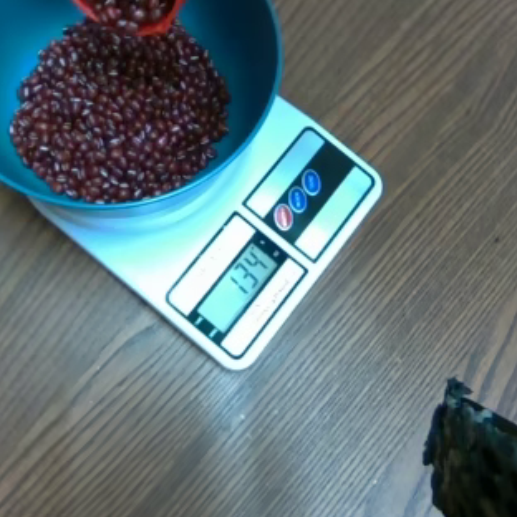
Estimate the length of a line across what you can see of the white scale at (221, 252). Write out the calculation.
Physical size ≈ 15.0 cm
Opposite edges: (135, 290), (289, 105)
Size in the image = √((289 - 135)² + (290 - 105)²) = 241 px
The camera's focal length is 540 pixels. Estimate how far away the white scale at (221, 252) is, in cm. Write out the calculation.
Depth = focal length · physical size / size in the image = 540 · 15.0 / 241 = 33.6 cm
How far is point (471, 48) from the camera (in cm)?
37.6
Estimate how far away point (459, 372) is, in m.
0.313
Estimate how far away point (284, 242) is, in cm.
31.7
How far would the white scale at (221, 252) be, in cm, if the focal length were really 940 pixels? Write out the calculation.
Depth = focal length · physical size / size in the image = 940 · 15.0 / 241 = 58.5 cm
